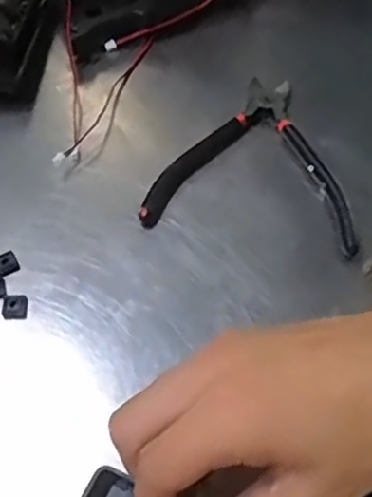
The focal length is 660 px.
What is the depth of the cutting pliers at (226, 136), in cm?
41.8
